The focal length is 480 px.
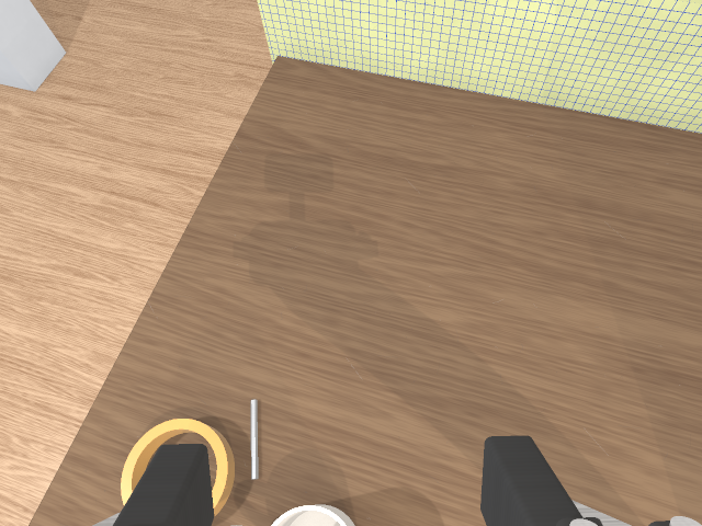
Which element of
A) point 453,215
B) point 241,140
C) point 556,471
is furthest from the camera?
point 241,140

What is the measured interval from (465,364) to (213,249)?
1.001ft

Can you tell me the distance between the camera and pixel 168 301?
52.4cm

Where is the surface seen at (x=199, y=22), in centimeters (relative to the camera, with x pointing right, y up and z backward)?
(-59.2, 93.9, -187.1)

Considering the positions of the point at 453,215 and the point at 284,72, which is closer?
the point at 453,215

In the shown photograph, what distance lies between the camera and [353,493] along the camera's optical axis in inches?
16.96

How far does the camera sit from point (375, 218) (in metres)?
0.56

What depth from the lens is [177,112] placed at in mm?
1666

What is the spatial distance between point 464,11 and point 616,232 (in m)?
0.30

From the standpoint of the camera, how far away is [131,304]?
1351mm

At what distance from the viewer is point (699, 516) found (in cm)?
40.9

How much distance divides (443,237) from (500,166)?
123 millimetres

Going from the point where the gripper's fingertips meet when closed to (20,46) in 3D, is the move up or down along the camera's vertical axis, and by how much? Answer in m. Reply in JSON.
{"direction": "up", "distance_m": 0.787}

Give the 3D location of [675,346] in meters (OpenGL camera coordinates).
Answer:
(0.320, -0.083, -0.473)

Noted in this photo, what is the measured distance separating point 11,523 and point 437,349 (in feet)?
3.94

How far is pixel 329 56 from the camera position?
659 mm

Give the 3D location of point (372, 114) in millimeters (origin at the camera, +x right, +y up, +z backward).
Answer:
(28, 195, -628)

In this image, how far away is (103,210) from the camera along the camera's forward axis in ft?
4.91

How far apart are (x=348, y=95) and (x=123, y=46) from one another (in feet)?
5.21

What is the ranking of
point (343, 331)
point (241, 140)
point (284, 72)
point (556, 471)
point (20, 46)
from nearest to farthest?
point (556, 471)
point (343, 331)
point (241, 140)
point (284, 72)
point (20, 46)

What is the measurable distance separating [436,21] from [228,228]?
1.129ft

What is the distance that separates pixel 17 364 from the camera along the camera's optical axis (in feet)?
4.23

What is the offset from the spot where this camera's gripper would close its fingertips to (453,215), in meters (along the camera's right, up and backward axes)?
(0.119, 0.099, -0.456)

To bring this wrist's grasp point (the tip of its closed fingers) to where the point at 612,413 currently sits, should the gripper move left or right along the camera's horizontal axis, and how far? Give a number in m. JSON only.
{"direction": "right", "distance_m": 0.246}

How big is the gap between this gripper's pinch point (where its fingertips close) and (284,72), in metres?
0.66

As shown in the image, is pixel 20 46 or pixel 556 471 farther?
pixel 20 46

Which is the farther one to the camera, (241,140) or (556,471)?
(241,140)
